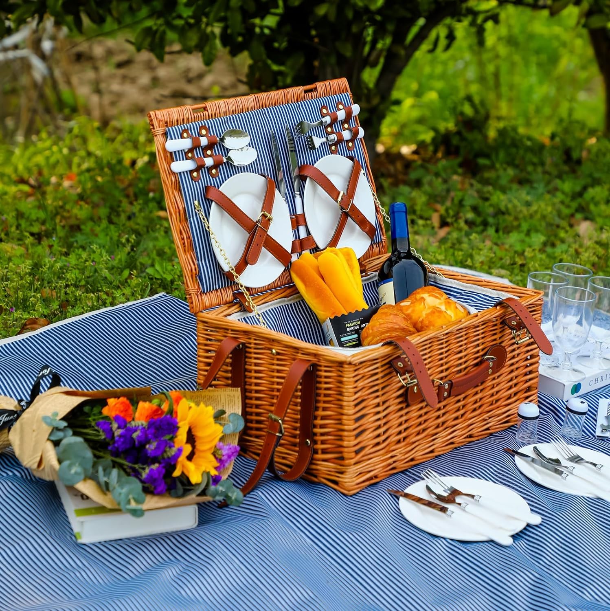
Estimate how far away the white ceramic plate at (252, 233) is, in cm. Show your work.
Edges: (228, 179), (280, 274)
Real span across the view ~ 27.5 cm
Span in the image = sqrt((280 - 228)**2 + (274 - 179)**2) = 108 px
Focal length ~ 750 px
Depth = focal length * real span / span in the image = 750 * 27.5 / 108 = 191.0 cm
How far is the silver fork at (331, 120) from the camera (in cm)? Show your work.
Edges: (295, 130), (359, 108)
Real span across the view ~ 18.3 cm
Span in the image = sqrt((359 - 295)**2 + (130 - 108)**2) = 68 px
Depth = focal length * real span / span in the image = 750 * 18.3 / 68 = 201.8 cm
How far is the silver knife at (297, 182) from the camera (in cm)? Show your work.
Edges: (289, 128), (303, 239)
Real span across the view ~ 29.4 cm
Span in the image = sqrt((303 - 289)**2 + (239 - 128)**2) = 112 px
Depth = focal length * real span / span in the image = 750 * 29.4 / 112 = 196.9 cm
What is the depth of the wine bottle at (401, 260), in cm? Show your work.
Edges: (396, 202), (404, 299)
Real span across the view ~ 26.5 cm
Span in the image = sqrt((404 - 396)**2 + (299 - 202)**2) = 97 px
Depth = focal length * real span / span in the image = 750 * 26.5 / 97 = 204.9 cm
